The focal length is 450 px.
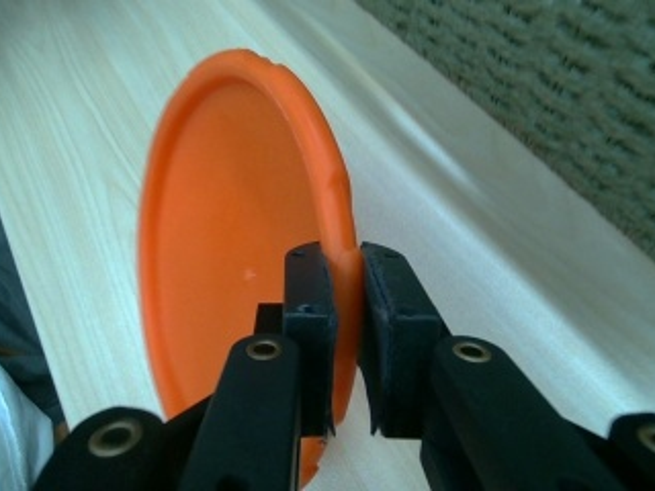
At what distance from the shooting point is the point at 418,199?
0.688 ft

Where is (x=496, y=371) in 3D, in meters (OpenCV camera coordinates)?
(0.024, 0.018, 0.065)

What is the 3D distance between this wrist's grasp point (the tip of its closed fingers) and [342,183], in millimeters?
26

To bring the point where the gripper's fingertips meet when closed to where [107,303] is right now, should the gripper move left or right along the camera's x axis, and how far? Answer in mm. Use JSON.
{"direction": "left", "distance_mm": 114}

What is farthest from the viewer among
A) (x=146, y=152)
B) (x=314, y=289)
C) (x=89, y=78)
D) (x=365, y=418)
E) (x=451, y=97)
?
(x=89, y=78)

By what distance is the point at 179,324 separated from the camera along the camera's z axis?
0.661 ft

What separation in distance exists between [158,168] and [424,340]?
175mm

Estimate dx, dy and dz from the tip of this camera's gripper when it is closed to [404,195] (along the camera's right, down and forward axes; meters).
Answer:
(0.035, -0.030, 0.099)

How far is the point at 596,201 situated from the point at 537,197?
0.022 meters

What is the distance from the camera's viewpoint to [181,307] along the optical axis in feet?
0.663

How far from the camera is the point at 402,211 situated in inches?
8.24

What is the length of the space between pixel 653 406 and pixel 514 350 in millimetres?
47

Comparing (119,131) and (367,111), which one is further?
(119,131)

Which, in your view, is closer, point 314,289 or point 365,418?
point 314,289

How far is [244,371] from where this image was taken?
6.4 centimetres

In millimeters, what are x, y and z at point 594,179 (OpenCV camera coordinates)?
(106, -26, 183)

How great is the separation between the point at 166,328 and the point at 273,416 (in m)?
0.166

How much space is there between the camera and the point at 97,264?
232mm

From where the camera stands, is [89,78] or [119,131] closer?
[119,131]

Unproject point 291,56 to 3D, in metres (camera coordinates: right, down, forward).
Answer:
(-0.021, -0.110, 0.256)

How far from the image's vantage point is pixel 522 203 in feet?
0.655

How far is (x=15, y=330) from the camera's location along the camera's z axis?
1.065 ft

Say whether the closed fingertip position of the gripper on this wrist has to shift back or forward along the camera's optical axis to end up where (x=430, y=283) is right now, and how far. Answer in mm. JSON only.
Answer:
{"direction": "forward", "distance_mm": 82}

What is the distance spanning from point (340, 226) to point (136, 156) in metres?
0.202

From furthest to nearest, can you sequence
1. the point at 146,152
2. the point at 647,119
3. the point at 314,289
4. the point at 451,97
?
the point at 146,152, the point at 451,97, the point at 647,119, the point at 314,289

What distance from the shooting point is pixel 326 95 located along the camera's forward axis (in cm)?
24.1

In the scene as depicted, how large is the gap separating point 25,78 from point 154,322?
0.734 ft
